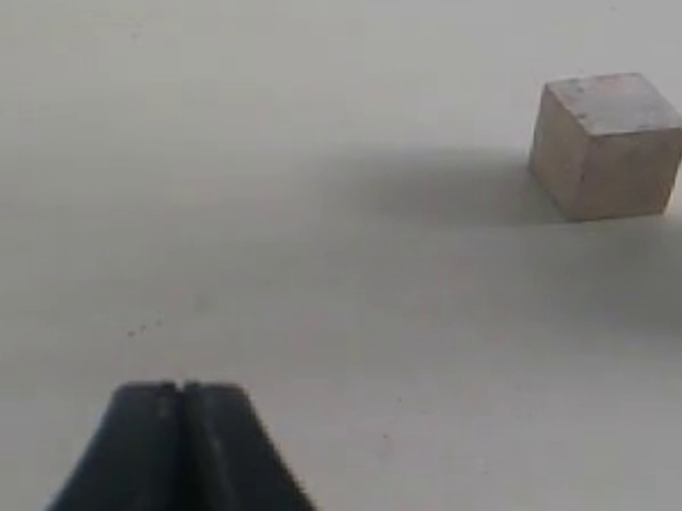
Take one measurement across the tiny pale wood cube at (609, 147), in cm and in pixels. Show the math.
Actual span ≈ 5.4 cm
Opposite edges: (609, 76), (609, 217)
Span in the image = 217 − 76 = 141 px
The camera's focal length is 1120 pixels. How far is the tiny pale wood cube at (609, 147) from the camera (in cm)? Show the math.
Depth = focal length × actual span / span in the image = 1120 × 5.4 / 141 = 42.9 cm
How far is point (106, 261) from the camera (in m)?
0.41
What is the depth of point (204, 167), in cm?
45.9
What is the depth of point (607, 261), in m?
0.41
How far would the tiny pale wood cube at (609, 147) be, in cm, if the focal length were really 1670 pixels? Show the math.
Depth = focal length × actual span / span in the image = 1670 × 5.4 / 141 = 64.0 cm
